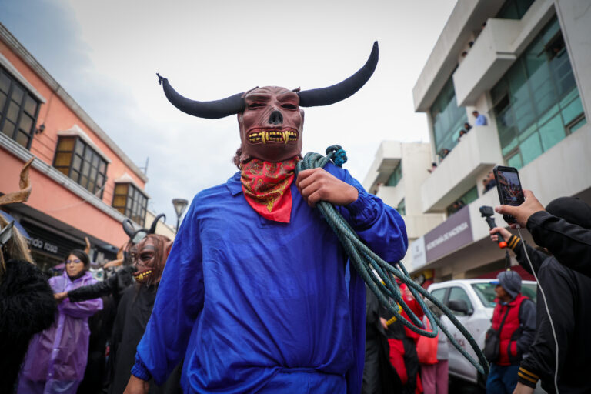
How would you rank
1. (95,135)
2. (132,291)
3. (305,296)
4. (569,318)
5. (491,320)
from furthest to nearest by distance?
(95,135), (491,320), (132,291), (569,318), (305,296)

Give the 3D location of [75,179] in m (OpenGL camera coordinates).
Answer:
(-7.84, 0.62, -13.60)

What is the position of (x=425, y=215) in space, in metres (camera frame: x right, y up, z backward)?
(7.99, -1.11, -23.48)

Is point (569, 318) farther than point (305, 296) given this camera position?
Yes

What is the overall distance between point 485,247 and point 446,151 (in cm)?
485

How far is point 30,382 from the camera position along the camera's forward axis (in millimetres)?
4328

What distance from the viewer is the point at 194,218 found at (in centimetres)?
168

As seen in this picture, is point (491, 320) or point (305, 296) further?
point (491, 320)

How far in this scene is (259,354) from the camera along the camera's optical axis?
129 cm

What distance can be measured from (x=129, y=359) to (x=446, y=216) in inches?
714

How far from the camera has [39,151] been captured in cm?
1197

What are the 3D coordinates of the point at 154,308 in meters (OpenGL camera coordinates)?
(-0.62, -0.49, -1.66)

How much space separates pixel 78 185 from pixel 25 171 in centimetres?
1116

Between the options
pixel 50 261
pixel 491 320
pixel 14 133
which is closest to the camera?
pixel 491 320

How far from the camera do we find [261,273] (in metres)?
1.42

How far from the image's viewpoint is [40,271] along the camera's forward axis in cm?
285

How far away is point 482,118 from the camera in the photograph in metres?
13.9

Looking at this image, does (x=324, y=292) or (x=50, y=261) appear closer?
(x=324, y=292)

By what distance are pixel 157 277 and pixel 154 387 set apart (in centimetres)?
110

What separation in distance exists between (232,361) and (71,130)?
47.2ft

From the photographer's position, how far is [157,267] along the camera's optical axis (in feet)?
12.7

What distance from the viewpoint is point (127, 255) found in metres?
6.16

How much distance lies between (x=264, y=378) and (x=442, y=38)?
18034 mm
